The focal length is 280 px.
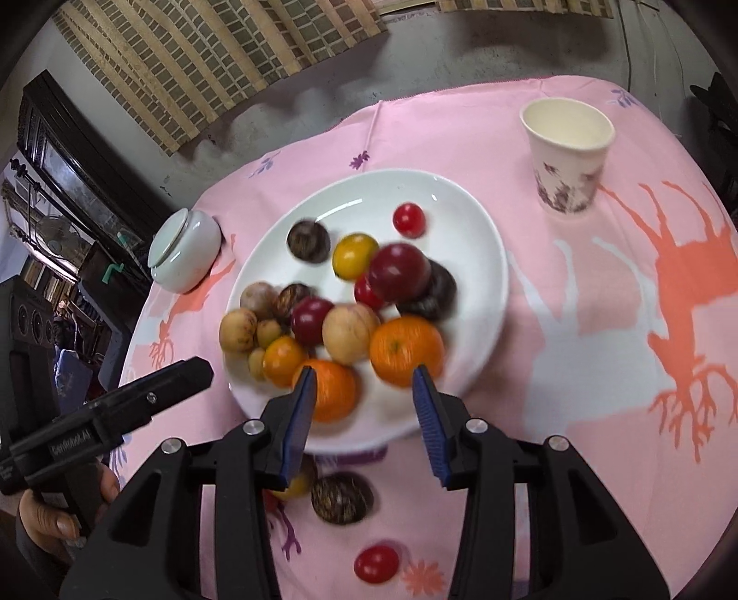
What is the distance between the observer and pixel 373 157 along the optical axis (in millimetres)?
310

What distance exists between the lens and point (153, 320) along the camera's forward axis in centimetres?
40.2

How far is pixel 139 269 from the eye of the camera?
48.62 inches

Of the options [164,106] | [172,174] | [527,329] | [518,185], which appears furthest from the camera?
[172,174]

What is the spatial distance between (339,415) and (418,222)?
0.160 m

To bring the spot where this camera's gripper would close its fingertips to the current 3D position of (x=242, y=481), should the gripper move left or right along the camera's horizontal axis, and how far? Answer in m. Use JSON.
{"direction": "left", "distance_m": 0.032}

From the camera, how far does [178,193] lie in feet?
3.604

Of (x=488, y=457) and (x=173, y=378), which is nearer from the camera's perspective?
(x=488, y=457)

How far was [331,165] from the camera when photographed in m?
0.347

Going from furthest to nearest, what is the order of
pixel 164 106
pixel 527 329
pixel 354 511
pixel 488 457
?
pixel 164 106 > pixel 527 329 > pixel 354 511 > pixel 488 457

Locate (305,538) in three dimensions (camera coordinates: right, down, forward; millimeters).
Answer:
(-48, 186, 160)

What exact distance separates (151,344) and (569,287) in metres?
0.555

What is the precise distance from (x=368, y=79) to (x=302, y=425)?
0.907m

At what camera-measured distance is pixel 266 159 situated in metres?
0.460

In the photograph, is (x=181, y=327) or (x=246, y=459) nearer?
(x=246, y=459)

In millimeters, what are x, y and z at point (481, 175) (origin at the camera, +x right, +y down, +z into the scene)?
(111, -122, 237)

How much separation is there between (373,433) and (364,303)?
0.092 m

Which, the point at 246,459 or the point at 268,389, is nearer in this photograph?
the point at 246,459

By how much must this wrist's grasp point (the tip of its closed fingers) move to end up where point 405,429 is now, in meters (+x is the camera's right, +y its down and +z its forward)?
(0.021, 0.035, 0.016)

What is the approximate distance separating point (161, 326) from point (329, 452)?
15.69 inches

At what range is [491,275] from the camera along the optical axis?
0.175m

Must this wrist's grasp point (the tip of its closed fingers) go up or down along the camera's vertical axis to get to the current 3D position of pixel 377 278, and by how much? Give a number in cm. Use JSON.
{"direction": "up", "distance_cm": 5.0}

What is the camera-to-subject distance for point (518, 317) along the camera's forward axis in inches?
6.90

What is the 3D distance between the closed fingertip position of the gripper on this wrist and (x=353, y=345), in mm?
53

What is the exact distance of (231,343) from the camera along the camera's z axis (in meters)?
0.212

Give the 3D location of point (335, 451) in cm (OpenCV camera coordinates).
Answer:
(-1.9, 9.1, 15.5)

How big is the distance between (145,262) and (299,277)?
4.966 ft
